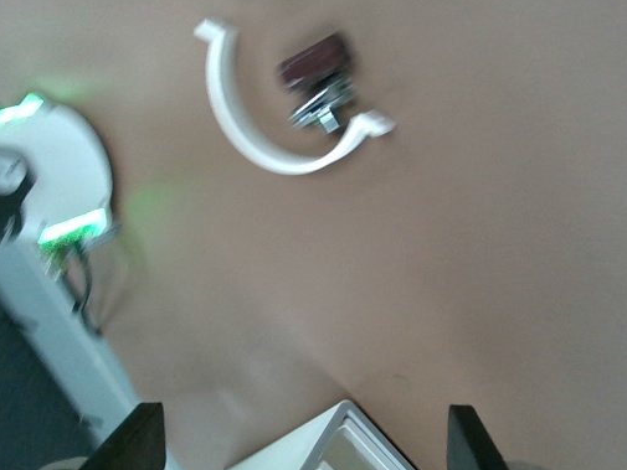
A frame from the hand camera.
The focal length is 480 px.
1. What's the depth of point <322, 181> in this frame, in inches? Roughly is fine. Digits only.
18
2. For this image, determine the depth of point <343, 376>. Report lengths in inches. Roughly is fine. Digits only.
22
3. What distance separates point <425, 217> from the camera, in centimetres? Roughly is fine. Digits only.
43
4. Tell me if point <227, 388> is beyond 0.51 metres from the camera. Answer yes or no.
yes
